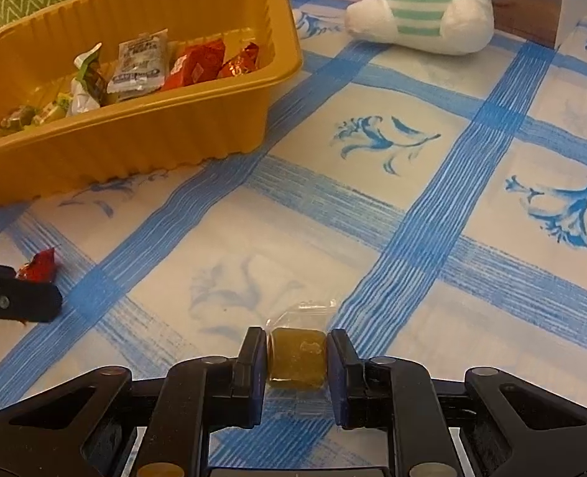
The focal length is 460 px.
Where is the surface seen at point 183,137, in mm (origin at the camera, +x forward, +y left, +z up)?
(239, 59, 54)

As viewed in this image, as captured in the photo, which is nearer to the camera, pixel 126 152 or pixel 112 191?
pixel 126 152

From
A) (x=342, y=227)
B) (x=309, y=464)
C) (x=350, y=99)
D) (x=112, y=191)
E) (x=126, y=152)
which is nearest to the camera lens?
(x=309, y=464)

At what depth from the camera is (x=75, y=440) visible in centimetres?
6.2

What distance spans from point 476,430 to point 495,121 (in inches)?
8.95

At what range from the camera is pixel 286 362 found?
0.129 meters

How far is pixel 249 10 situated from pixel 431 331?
291 millimetres

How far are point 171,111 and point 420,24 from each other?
0.186m

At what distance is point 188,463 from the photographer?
0.199 ft

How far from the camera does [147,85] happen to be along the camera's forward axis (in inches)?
11.79

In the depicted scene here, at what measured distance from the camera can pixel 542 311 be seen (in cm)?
17.8

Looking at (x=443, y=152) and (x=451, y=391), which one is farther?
(x=443, y=152)

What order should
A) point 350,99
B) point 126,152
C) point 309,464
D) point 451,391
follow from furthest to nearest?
point 350,99, point 126,152, point 309,464, point 451,391

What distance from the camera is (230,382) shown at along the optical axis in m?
0.096

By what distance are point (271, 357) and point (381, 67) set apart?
24.6 cm

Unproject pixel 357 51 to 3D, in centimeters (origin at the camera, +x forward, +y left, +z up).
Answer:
(32.7, -4.8, 14.0)

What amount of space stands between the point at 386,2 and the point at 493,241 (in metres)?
0.199

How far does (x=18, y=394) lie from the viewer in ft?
0.606

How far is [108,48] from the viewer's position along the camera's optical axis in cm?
35.9

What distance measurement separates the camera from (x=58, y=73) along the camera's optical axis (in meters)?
0.367

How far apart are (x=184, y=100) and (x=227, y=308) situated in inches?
3.74

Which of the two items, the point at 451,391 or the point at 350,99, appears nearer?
the point at 451,391

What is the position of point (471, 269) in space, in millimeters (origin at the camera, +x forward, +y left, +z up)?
(197, -79, -14)
